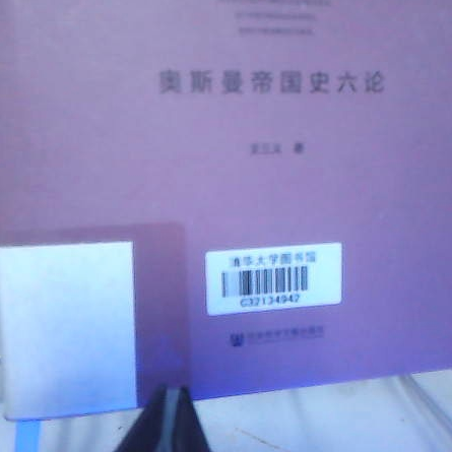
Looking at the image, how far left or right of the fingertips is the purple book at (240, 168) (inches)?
0.6 inches right to line up with the purple book at (240, 168).
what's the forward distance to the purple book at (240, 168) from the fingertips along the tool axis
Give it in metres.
Roughly 0.052 metres ahead of the tips.
